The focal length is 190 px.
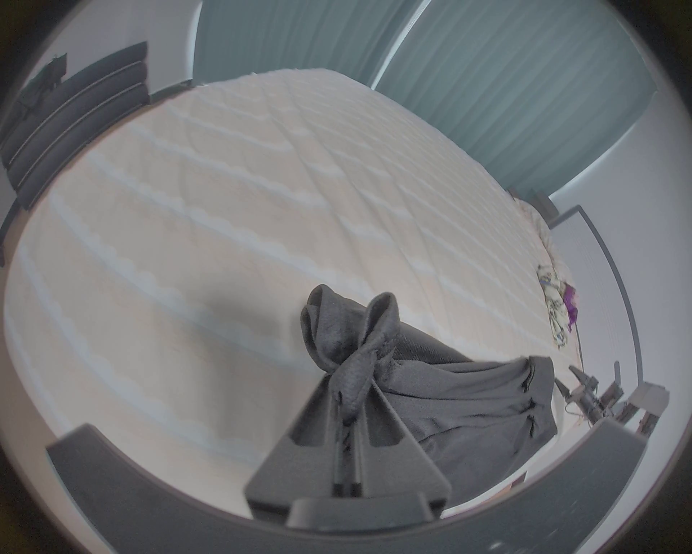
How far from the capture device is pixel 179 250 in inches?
4.88

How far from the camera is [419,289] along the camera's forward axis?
0.681ft

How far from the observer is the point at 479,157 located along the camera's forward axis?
1.140m

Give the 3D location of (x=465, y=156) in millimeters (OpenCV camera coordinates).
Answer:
(655, -656, 799)

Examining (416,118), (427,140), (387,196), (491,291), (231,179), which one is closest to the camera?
(231,179)

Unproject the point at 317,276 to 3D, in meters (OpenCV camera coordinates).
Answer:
(-0.025, 0.000, 0.166)

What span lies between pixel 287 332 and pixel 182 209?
15.3 cm

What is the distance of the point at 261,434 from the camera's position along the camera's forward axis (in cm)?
9.9

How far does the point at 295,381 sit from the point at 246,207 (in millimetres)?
162

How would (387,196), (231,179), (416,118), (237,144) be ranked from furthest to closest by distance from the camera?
(416,118) > (387,196) > (237,144) > (231,179)

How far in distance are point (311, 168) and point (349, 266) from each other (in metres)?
0.146

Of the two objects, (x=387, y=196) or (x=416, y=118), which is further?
(x=416, y=118)

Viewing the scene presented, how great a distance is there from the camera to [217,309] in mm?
122

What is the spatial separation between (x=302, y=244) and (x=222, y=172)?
0.127 meters

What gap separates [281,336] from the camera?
0.134m

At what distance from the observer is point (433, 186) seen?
0.369 meters

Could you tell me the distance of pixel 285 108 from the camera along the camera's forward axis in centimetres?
27.7

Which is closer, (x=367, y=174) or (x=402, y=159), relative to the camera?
(x=367, y=174)

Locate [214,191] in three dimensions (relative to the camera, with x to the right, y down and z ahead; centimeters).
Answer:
(-13.3, -8.7, 15.6)

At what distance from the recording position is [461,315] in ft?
0.755

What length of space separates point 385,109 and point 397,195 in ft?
1.935

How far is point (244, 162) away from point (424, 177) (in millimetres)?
360

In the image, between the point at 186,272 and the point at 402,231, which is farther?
the point at 402,231
